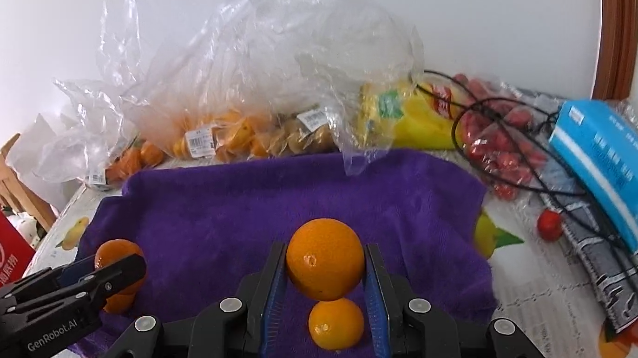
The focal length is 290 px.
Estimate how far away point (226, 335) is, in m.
0.07
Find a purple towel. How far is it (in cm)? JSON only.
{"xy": [204, 226], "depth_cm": 26.5}
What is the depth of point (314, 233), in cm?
10.6
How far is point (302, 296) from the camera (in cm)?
19.4
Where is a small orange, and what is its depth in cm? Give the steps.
Pixel: (325, 261)
Edge pixels: (286, 259), (364, 259)
Apparent size = 364 − 286 = 78 px
Actual size ≈ 2.9 cm
Distance = focal length × actual size / apparent size = 290 × 2.9 / 78 = 10.8 cm
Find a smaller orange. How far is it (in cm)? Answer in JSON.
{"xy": [116, 249], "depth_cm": 16.0}
